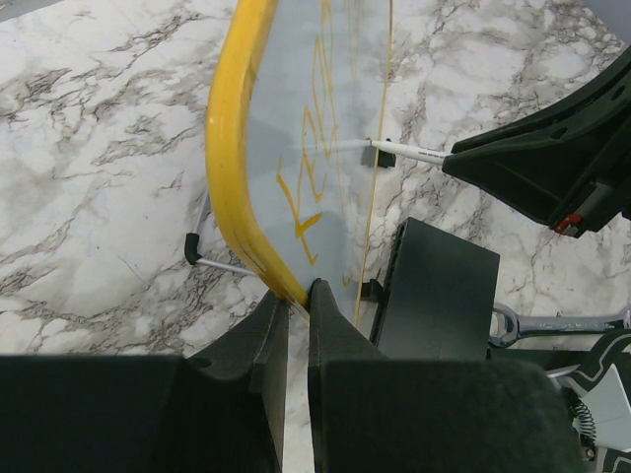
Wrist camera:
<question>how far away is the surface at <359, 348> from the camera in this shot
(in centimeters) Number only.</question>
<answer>8.4</answer>
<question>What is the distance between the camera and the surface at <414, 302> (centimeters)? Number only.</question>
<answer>33.4</answer>
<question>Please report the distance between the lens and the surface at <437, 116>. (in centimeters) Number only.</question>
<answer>44.0</answer>
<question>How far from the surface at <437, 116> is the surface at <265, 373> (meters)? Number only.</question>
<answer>0.435</answer>
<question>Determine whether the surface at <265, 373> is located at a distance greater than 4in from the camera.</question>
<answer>no</answer>
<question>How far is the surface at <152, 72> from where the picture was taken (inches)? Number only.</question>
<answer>14.5</answer>
